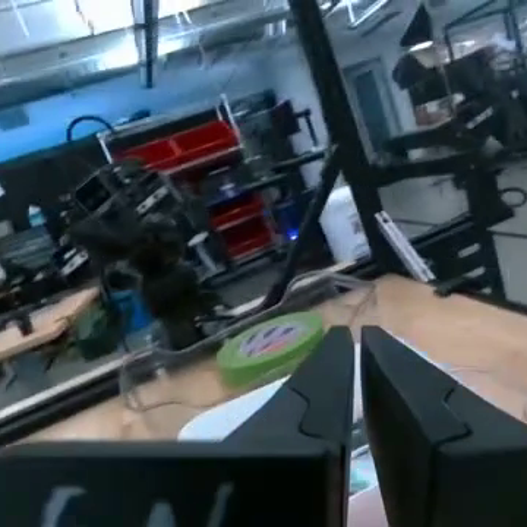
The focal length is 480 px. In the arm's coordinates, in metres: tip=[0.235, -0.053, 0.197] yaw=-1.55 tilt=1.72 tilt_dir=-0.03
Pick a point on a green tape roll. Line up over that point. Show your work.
Green tape roll: at (270, 349)
Spot straight below the gripper: below the image
Gap right in the image ~ -0.103 m
Gap up in the image ~ 0.375 m
Image right, in the arm's axes = (cos(yaw), sin(yaw)) = (cos(-1.55), sin(-1.55)) = (0.021, -1.000)
Image up, in the arm's axes = (-sin(yaw), cos(yaw)) = (1.000, 0.021)
Move = gap right * image right + gap up * image up = -0.103 * (0.021, -1.000) + 0.375 * (1.000, 0.021) = (0.373, 0.111) m
Goal = tip + move = (0.235, -0.053) + (0.373, 0.111) = (0.608, 0.058) m
Length of the move = sqrt(0.373**2 + 0.111**2) = 0.389 m
Lined up already (within 0.02 m)? 0.389 >= 0.02, so no
